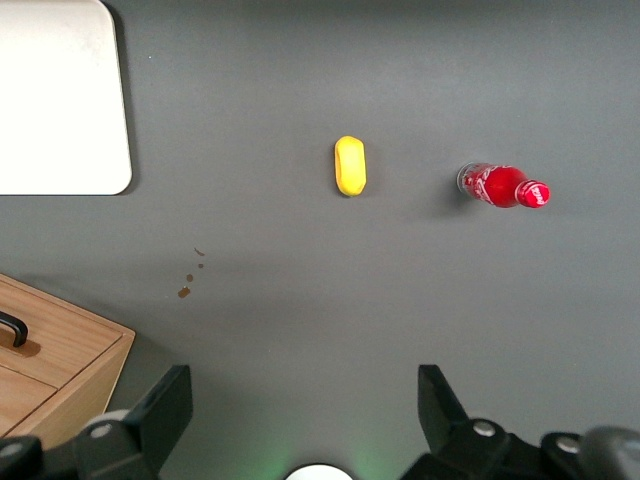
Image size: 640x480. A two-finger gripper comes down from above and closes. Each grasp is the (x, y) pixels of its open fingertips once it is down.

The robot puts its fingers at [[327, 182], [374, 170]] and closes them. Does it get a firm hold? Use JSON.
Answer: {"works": true}

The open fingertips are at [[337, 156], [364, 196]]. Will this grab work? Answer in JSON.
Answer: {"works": false, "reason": "finger_hits_object"}

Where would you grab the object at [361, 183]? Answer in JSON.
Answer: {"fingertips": [[328, 166], [370, 165]]}

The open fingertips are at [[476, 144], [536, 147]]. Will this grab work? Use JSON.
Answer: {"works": false, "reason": "misses"}

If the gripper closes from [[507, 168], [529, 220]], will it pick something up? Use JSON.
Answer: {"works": true}

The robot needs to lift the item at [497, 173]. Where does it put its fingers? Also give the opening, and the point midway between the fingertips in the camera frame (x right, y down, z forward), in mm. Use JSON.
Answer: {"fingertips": [[510, 212], [524, 169]], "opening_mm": 49, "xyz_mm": [213, -54, 422]}

